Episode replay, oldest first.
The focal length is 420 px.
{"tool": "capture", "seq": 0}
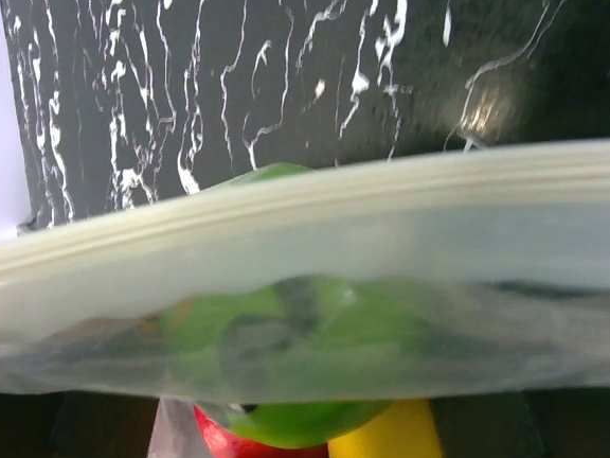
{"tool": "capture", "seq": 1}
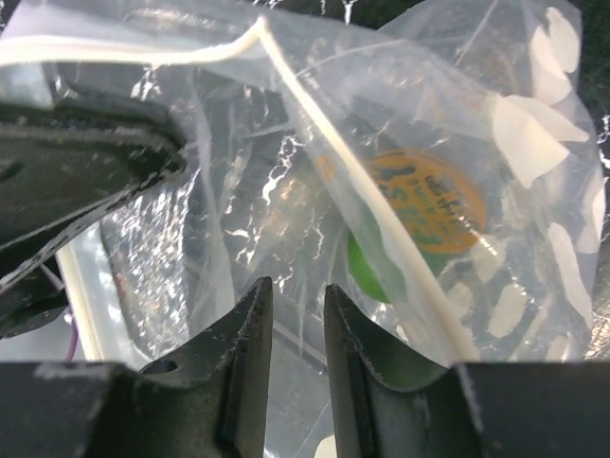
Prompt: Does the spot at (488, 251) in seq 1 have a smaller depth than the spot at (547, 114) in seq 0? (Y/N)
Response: N

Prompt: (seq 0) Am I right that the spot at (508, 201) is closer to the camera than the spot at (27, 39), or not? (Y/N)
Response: Y

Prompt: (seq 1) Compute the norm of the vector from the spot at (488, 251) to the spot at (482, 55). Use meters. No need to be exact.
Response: 0.12 m

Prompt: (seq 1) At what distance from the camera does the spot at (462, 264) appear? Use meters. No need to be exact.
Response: 0.28 m

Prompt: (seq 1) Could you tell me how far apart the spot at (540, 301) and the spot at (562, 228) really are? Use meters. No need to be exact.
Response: 0.05 m

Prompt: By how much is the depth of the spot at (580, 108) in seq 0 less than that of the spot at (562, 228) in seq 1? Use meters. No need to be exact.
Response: 0.14 m

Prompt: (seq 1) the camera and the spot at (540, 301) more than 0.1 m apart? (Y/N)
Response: Y

